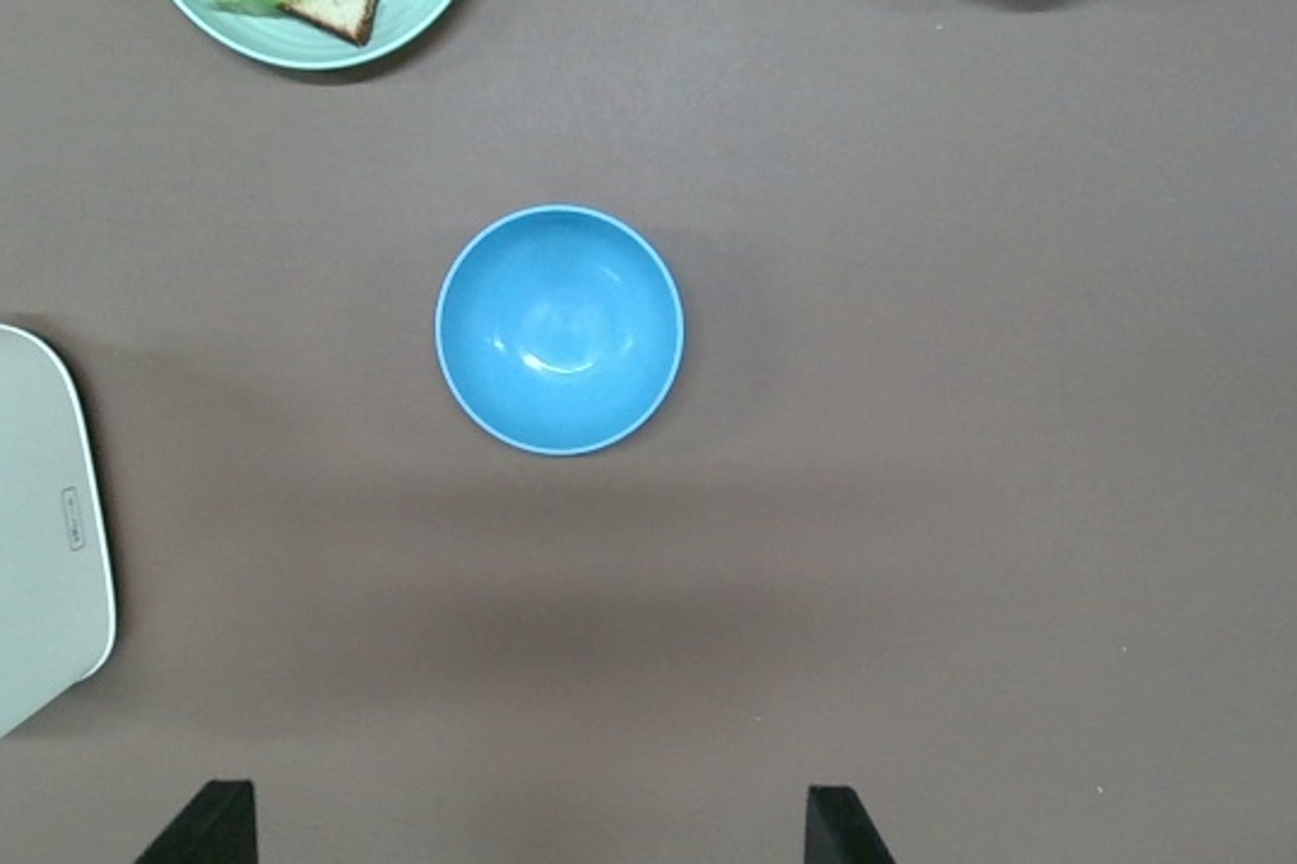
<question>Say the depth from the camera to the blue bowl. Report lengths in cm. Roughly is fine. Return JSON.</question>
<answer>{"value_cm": 54}</answer>
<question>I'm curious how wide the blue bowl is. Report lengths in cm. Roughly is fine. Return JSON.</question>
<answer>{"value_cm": 14}</answer>
